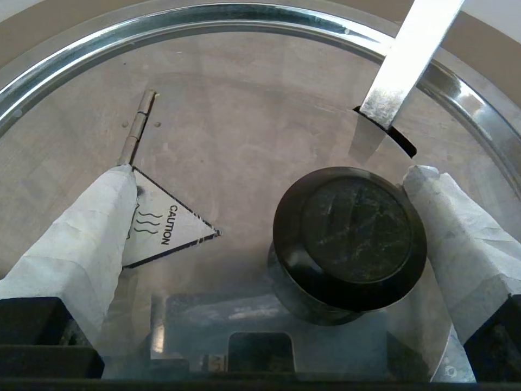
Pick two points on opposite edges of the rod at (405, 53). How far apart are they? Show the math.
Actual size ~ 1.5 cm
Endpoints: (391, 45), (426, 66)
Size in the image = sqrt((426 - 391)**2 + (66 - 45)**2) = 41 px
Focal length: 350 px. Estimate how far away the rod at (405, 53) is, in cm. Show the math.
Distance = focal length * actual size / size in the image = 350 * 1.5 / 41 = 12.8 cm
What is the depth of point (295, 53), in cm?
16.7
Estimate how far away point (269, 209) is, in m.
0.131
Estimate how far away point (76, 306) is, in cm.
6.9
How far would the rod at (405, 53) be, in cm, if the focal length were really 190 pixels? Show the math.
Distance = focal length * actual size / size in the image = 190 * 1.5 / 41 = 7.0 cm
